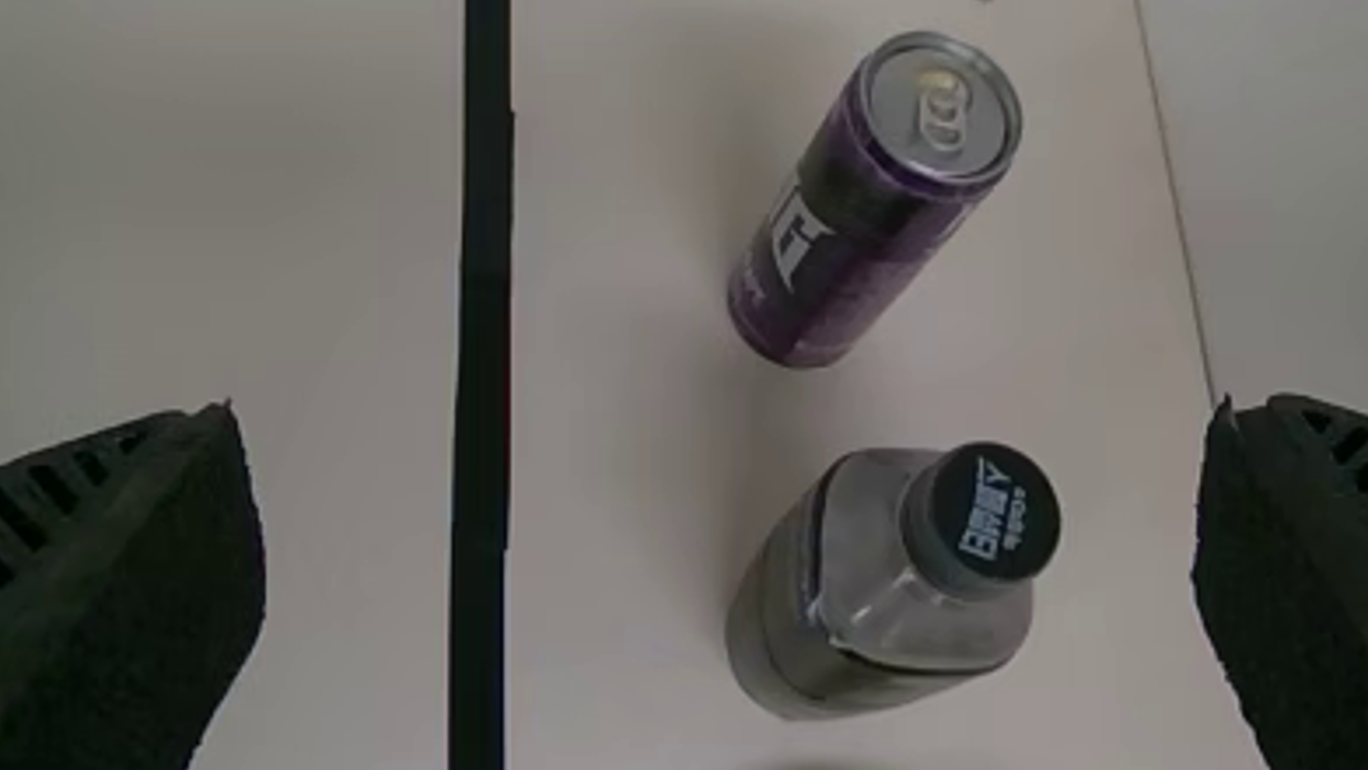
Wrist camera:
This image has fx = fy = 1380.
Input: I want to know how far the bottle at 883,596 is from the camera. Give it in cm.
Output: 37.9cm.
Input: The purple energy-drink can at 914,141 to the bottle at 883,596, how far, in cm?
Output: 13.7cm.
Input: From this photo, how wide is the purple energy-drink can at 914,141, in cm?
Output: 5.1cm.
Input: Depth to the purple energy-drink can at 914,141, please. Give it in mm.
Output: 418mm.
